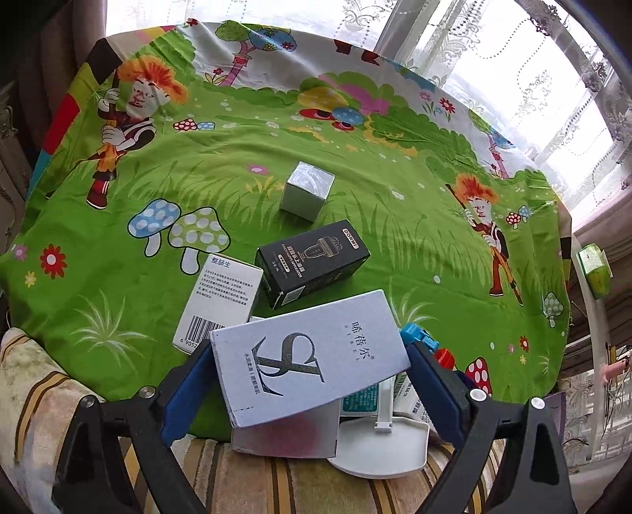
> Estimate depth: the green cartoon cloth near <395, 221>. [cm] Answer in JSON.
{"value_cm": 27.8}
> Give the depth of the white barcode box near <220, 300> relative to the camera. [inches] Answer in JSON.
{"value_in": 5.6}
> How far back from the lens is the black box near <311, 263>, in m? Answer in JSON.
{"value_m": 0.176}
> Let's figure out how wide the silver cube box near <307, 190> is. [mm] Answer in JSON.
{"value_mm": 40}
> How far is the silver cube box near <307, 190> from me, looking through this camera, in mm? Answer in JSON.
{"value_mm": 214}
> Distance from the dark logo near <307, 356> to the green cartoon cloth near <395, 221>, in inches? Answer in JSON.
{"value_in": 9.1}
